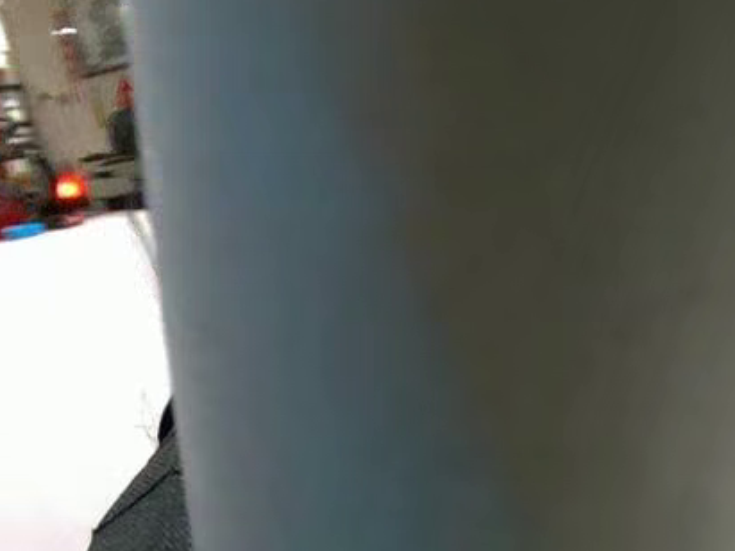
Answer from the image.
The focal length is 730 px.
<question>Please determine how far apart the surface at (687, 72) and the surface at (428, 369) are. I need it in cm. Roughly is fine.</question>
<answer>2 cm</answer>
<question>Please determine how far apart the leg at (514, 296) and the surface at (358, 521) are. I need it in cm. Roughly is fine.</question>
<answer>2 cm</answer>
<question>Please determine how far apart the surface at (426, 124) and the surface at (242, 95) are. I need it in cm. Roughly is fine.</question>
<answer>1 cm</answer>
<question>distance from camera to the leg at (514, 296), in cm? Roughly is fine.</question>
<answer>4 cm</answer>
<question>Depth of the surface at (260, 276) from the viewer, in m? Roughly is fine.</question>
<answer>0.05 m</answer>
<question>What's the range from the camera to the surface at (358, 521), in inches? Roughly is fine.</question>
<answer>2 in</answer>
